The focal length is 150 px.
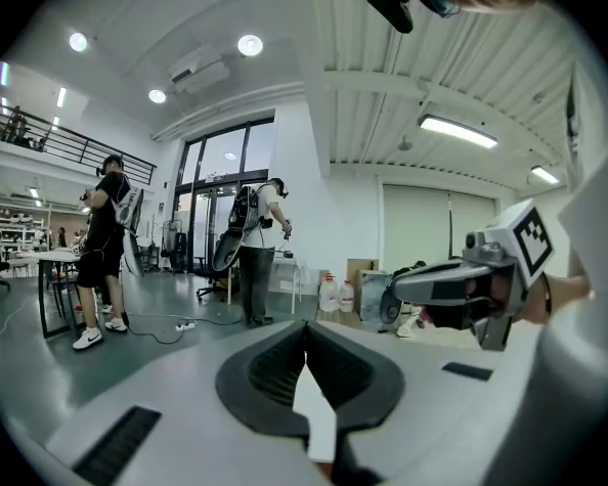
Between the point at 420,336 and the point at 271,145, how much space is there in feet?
15.637

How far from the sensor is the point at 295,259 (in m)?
2.068

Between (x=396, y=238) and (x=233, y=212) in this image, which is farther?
(x=396, y=238)

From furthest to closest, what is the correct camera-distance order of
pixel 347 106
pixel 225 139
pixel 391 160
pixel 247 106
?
pixel 225 139
pixel 247 106
pixel 391 160
pixel 347 106

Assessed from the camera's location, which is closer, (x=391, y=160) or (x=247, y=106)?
(x=391, y=160)

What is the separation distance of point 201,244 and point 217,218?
940mm

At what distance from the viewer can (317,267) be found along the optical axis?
10.364ft

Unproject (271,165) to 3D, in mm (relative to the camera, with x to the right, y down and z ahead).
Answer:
(-744, -1803, 3322)

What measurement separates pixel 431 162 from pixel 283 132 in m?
3.434

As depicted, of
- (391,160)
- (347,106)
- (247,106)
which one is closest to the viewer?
(347,106)

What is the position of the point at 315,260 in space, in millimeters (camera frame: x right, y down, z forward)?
(242, 360, 3165)

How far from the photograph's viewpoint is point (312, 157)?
10.496 feet

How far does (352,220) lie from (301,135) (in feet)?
7.711

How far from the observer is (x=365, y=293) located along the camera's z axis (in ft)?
8.059

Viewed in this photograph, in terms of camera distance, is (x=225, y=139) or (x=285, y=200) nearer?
(x=285, y=200)

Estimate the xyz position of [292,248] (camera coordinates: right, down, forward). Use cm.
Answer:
(-24.7, 10.8, 322.7)

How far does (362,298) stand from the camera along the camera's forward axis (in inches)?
97.32

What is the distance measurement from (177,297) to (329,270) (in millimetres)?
2910

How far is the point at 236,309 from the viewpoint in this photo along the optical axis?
2086mm

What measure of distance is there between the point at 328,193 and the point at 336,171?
0.541 m

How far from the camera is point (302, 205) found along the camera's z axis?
3210mm

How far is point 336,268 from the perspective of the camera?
3.107m

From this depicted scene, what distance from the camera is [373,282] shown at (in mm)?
2424
